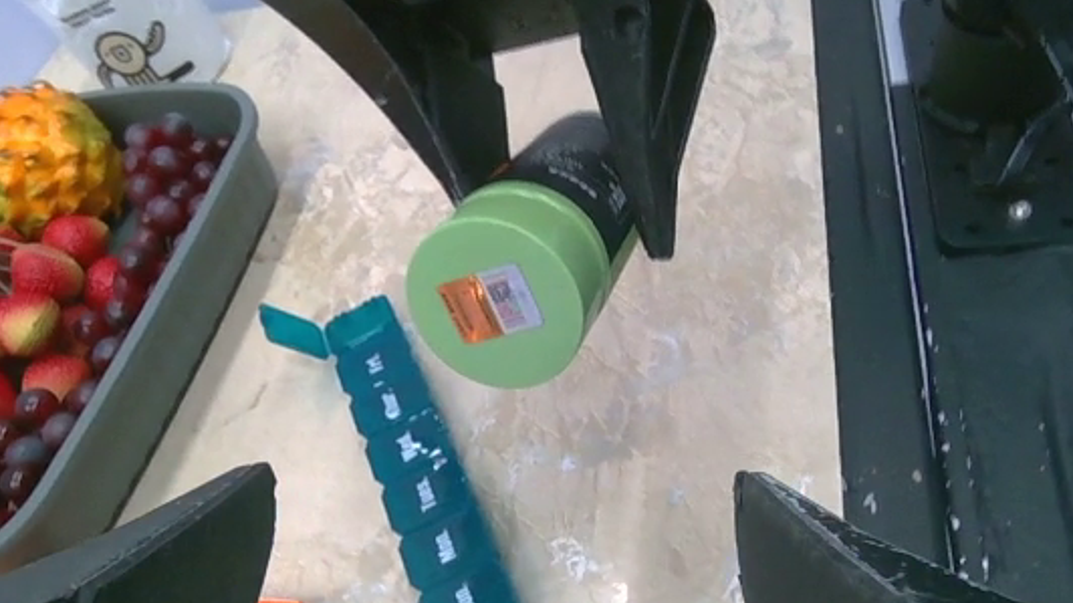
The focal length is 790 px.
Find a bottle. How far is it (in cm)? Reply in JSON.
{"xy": [513, 279], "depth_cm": 19.6}
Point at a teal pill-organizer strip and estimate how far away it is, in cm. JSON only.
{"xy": [448, 551], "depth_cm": 34.1}
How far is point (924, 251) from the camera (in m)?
0.386
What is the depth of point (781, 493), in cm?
13.1
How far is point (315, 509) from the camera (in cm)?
39.9
